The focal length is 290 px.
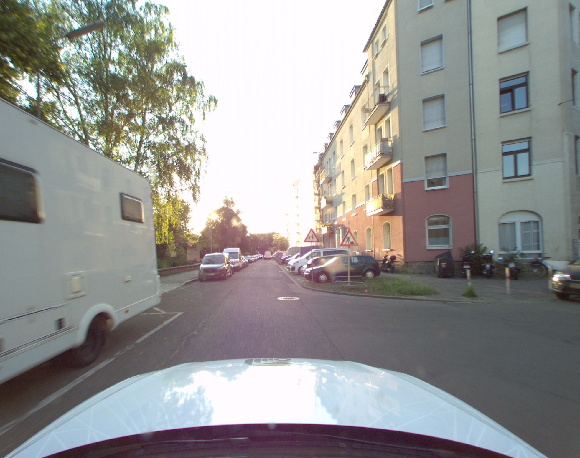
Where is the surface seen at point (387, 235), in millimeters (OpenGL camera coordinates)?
(6927, -507, -21491)

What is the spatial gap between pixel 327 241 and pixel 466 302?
33.8 m

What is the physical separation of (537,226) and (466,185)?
155 inches

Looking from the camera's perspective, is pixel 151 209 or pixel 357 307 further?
pixel 357 307

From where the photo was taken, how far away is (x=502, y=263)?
16.3 meters

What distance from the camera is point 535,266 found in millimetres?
15731

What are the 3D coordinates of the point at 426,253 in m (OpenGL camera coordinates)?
(8.07, -1.50, -17.84)

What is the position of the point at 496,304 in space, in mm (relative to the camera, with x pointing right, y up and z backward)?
(5874, -2179, -8662)

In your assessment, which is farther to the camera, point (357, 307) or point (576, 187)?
point (576, 187)

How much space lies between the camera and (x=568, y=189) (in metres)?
15.6

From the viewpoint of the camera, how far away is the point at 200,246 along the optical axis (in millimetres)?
53853

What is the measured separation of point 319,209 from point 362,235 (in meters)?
17.6

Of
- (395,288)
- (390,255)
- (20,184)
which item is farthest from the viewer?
(390,255)

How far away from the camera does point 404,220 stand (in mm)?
18509

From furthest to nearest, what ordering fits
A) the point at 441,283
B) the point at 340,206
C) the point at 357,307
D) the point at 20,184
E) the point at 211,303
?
the point at 340,206, the point at 441,283, the point at 211,303, the point at 357,307, the point at 20,184

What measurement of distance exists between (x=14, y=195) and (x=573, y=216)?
20903 millimetres

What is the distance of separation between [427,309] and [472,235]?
36.7 feet

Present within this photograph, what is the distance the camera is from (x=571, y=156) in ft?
51.6

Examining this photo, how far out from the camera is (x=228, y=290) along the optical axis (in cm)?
1243

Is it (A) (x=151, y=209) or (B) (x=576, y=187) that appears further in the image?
(B) (x=576, y=187)

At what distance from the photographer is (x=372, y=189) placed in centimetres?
2432

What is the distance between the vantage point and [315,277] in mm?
15098

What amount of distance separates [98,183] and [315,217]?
132 ft
